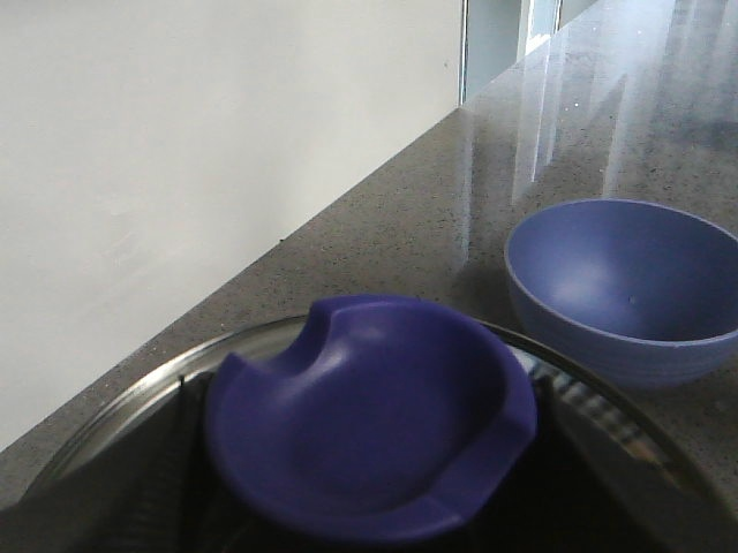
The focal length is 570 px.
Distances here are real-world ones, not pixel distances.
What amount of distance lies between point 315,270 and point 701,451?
296 millimetres

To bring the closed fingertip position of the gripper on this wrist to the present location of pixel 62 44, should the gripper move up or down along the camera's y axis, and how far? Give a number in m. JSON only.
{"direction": "up", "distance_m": 0.145}

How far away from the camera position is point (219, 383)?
0.343 feet

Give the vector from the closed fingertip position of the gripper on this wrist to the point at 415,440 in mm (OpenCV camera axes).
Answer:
(9, 3, -7)

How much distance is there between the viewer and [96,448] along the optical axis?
17.5cm

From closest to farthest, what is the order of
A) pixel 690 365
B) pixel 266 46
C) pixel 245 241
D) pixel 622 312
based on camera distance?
pixel 690 365 < pixel 622 312 < pixel 266 46 < pixel 245 241

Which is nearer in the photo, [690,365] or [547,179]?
[690,365]

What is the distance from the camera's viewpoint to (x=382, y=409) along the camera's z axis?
116 millimetres

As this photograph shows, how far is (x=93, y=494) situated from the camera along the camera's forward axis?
7.0cm

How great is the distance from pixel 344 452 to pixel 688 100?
2.584ft

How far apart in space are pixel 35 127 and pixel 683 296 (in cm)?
41.8

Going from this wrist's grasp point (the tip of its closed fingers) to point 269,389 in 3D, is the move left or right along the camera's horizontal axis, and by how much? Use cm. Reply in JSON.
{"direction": "left", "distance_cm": 1.9}

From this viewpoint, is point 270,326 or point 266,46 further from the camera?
point 266,46

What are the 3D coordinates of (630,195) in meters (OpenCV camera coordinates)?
(0.252, -0.056, 0.555)

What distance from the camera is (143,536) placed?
7.9cm

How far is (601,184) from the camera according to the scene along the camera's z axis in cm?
57.4

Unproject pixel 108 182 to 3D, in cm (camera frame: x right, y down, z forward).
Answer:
(-16.1, -4.4, 35.4)

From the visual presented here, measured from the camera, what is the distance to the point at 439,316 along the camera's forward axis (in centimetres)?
12.3

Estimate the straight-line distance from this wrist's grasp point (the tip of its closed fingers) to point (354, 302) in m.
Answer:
0.025

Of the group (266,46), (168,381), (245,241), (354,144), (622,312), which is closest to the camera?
(168,381)

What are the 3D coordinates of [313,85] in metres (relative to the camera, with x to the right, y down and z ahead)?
(-0.049, -0.146, 0.495)

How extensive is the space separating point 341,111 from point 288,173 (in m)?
0.088

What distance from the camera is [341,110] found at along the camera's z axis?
0.543 metres

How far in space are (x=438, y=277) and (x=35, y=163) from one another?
0.950ft

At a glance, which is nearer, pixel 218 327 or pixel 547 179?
pixel 218 327

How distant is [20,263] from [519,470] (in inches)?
12.33

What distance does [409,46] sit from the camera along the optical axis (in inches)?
24.17
